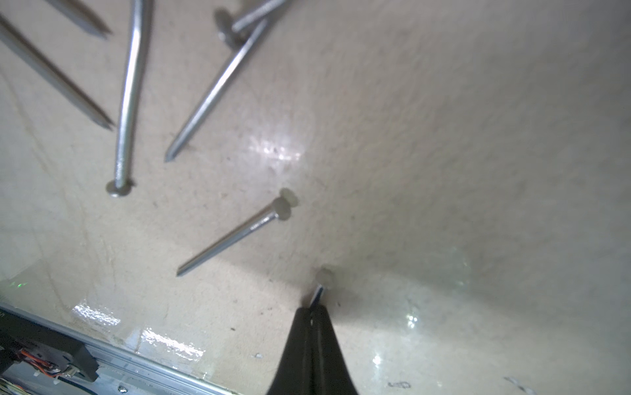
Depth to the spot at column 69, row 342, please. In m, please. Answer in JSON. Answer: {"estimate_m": 0.195}
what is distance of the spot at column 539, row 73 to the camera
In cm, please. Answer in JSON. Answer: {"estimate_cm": 4.1}
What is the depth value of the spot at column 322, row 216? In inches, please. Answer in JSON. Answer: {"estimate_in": 2.6}
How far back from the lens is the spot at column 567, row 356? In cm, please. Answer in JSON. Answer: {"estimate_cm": 7.8}
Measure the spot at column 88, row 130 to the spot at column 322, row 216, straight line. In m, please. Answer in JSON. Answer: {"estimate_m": 0.076}
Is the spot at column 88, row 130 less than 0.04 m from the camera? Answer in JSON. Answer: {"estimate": false}
